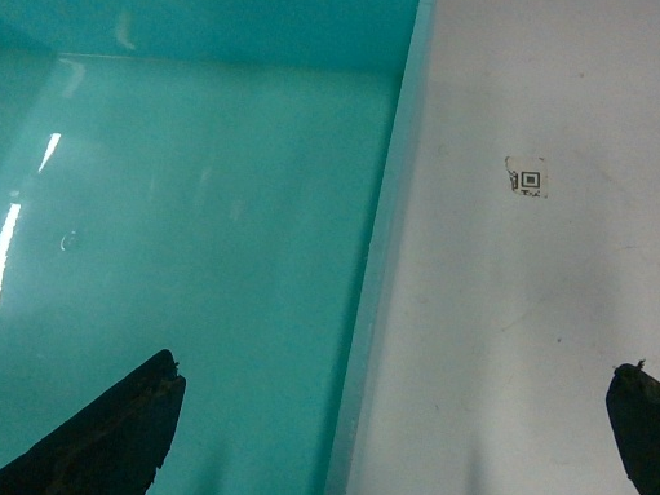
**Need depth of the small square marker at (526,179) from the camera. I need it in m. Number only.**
0.221

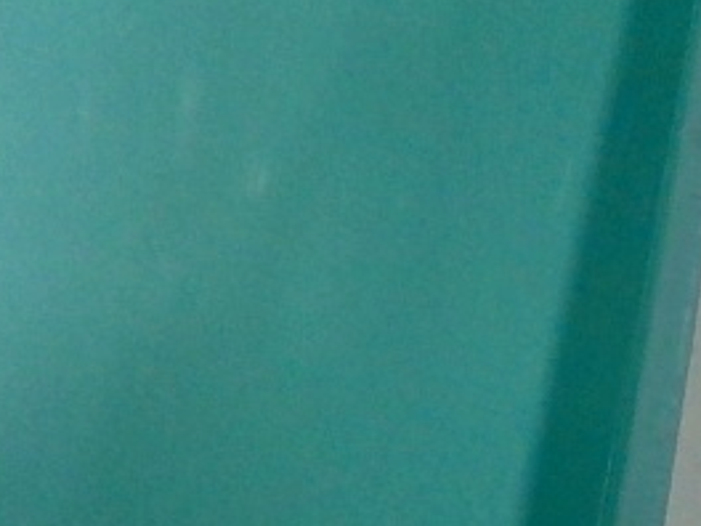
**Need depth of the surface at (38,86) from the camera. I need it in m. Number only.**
0.246

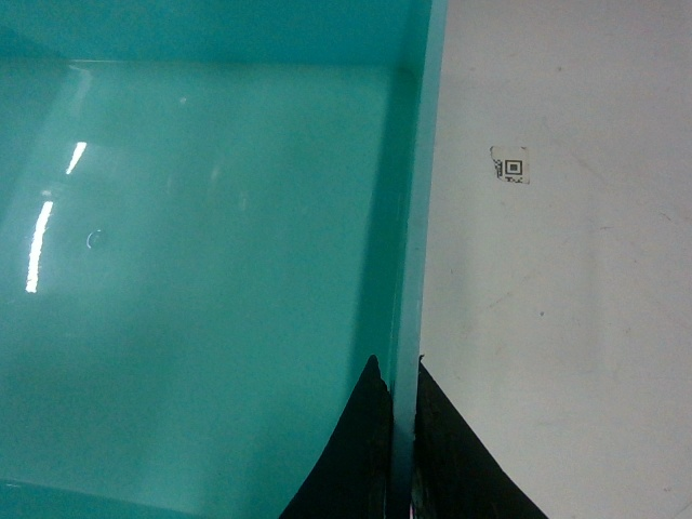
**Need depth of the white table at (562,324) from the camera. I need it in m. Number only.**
0.181

